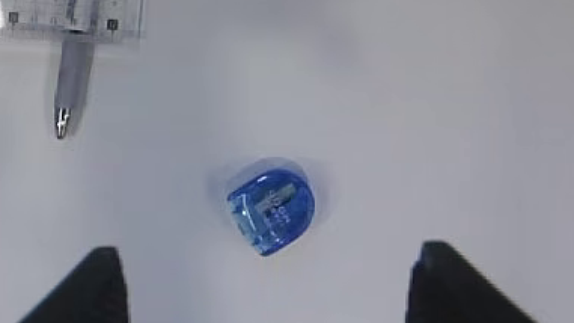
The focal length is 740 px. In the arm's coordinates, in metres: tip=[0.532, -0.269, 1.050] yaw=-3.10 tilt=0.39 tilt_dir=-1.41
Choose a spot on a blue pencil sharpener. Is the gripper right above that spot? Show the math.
Blue pencil sharpener: pixel (271, 207)
Where the gripper would land: (277, 140)
Gap right in the picture ~ -0.002 m
Gap up in the picture ~ -0.031 m
Picture right, in the arm's axes = (cos(yaw), sin(yaw)) = (cos(-3.10), sin(-3.10)) = (-0.999, -0.042)
Picture up, in the arm's axes = (-sin(yaw), cos(yaw)) = (0.042, -0.999)
Move = gap right * picture right + gap up * picture up = -0.002 * (-0.999, -0.042) + (-0.031) * (0.042, -0.999) = (0.001, 0.031) m
Goal = tip + move = (0.532, -0.269) + (0.001, 0.031) = (0.533, -0.238) m
Length of the move = sqrt(0.001**2 + 0.031**2) = 0.031 m
Lined up (within 0.02 m)? 0.031 >= 0.02, so no
